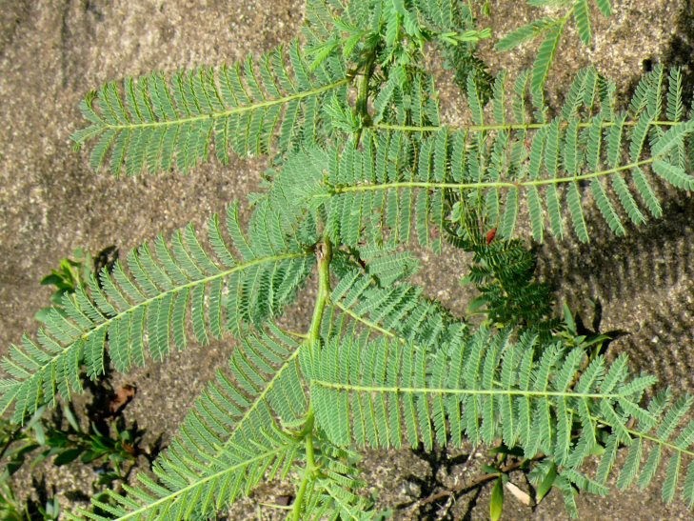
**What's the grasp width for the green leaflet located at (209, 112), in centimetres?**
around 5.1 cm

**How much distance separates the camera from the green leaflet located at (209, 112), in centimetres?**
around 58.9 cm

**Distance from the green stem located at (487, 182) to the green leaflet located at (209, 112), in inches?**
around 6.2 in

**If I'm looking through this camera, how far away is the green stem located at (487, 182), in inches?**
around 20.9 in

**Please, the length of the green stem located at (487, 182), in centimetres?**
around 15.7 cm

